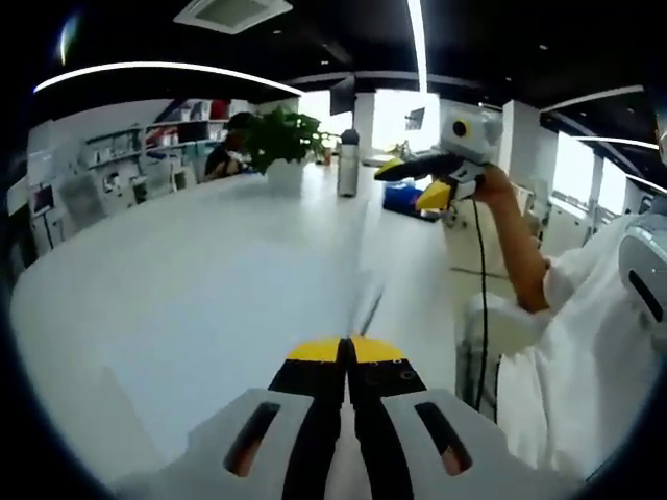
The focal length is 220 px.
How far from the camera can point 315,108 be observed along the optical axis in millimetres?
5093

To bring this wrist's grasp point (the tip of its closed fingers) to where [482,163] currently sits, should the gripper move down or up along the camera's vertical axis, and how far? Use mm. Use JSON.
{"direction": "up", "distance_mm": 168}

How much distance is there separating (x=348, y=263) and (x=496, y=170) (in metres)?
0.287

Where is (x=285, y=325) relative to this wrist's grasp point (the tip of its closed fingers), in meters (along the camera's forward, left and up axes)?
(0.096, 0.060, -0.037)

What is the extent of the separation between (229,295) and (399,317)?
0.215 metres

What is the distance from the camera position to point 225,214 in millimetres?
558

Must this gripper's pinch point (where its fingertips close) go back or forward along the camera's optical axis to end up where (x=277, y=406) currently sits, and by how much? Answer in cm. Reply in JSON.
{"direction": "back", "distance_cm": 7.1}

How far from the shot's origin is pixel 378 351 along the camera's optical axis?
3.47 inches

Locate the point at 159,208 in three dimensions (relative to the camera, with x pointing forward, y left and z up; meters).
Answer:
(0.623, 0.707, 0.137)

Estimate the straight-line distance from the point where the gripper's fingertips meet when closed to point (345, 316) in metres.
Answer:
0.120

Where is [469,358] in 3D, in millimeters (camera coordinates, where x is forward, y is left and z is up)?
(250, -183, -166)

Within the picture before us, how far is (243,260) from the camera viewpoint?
0.337m

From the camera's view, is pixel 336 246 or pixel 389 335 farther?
pixel 336 246

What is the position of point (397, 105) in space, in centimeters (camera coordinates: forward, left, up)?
(443.0, -129.4, 332.7)

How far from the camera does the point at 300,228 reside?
0.477 metres

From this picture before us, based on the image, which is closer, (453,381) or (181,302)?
(453,381)

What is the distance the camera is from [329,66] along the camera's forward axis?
3.811m

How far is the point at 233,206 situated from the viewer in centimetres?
62.4

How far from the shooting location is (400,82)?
13.701 ft

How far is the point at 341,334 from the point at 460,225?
3509 millimetres

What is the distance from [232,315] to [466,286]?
6.322 feet

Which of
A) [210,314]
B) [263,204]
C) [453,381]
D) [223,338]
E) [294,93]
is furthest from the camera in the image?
[294,93]

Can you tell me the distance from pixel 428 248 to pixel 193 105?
6.180 m

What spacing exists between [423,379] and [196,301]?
277mm

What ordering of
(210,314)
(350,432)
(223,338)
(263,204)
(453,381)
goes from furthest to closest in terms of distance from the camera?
(263,204) → (210,314) → (223,338) → (453,381) → (350,432)

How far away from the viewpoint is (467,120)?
0.784 ft

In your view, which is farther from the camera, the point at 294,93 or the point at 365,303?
the point at 294,93
